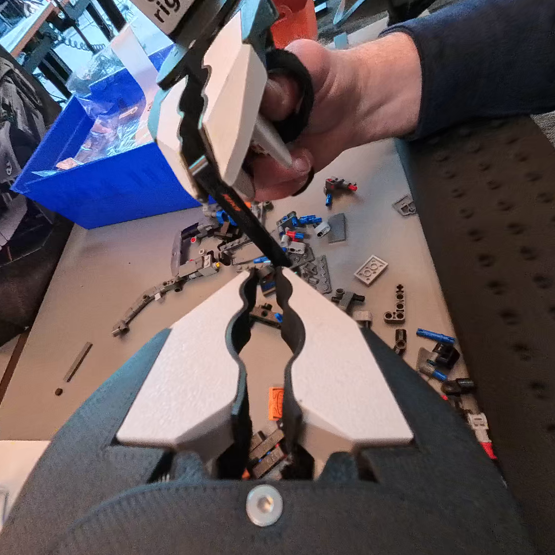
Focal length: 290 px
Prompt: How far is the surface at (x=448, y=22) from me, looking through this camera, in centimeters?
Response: 22.7

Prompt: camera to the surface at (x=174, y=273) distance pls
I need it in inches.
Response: 12.7

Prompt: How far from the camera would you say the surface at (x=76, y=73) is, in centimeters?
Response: 45.1

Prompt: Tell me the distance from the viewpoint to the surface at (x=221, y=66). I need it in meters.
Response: 0.135

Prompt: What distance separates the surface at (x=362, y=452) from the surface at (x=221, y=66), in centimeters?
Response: 15.4

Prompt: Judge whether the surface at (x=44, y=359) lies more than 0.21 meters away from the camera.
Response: yes

